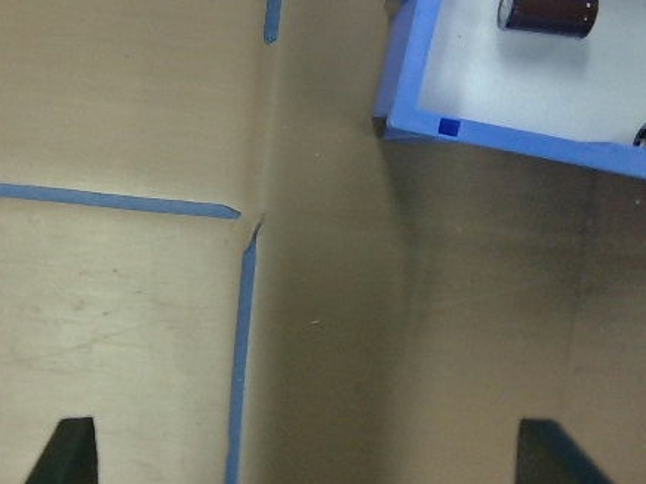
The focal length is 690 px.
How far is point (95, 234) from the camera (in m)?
0.50
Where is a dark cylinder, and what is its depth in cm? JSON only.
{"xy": [532, 6], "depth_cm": 44.2}
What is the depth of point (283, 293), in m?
0.50
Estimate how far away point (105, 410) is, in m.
0.51
